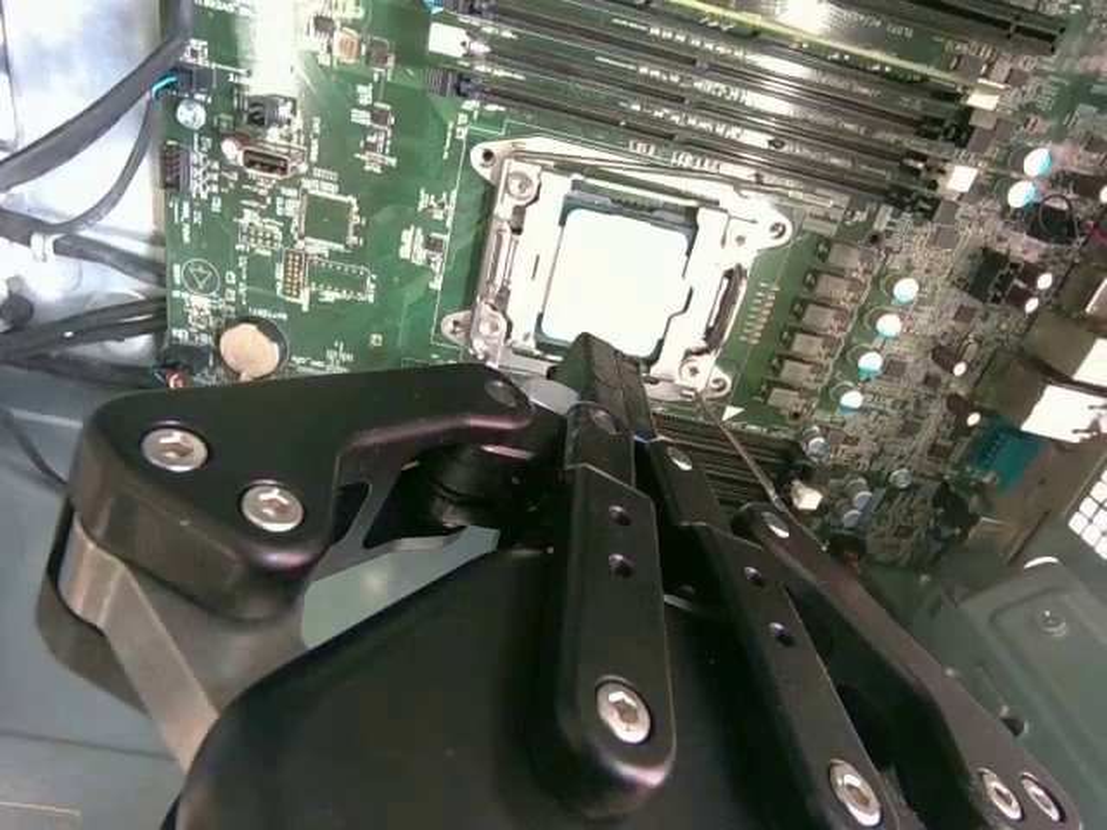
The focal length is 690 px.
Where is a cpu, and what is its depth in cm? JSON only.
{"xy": [621, 277], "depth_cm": 22.0}
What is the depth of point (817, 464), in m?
0.246
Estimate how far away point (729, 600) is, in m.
0.087
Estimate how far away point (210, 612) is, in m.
0.068
